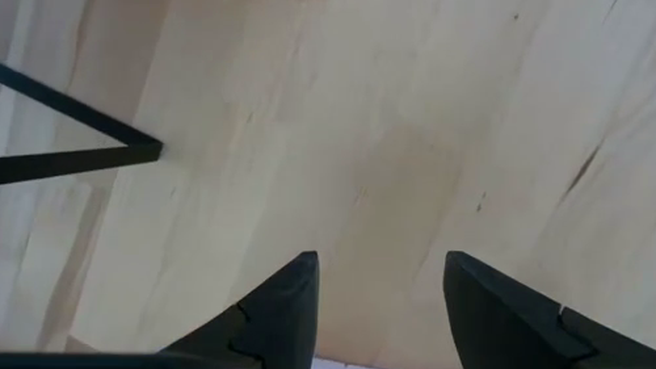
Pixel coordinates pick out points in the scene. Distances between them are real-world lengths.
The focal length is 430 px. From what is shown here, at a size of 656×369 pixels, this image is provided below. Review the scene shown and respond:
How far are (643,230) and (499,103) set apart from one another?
0.095 m

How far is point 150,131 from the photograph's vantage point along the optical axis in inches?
9.84

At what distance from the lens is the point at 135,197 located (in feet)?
0.838

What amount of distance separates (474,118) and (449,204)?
4.6 centimetres

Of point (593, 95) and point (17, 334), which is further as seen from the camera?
point (17, 334)

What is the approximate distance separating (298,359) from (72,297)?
0.254 metres

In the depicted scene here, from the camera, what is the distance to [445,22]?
217 mm

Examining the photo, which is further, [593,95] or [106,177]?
[106,177]

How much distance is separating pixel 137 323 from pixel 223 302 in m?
0.061

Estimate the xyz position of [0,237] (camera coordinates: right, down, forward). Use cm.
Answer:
(-21.4, 3.4, 27.6)

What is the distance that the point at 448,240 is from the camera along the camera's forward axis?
224 mm

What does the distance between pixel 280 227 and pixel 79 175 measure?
131 millimetres

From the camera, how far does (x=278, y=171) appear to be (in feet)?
0.783

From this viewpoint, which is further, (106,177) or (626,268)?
(106,177)

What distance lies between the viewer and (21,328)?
10.97 inches

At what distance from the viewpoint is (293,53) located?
233 mm

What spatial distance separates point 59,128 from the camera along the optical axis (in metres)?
0.261

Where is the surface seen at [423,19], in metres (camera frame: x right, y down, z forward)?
(0.049, -0.085, 0.219)

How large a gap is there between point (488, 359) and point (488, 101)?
172mm

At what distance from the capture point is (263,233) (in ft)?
0.796

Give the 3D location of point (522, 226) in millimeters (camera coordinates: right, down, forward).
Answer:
(101, 22, 217)
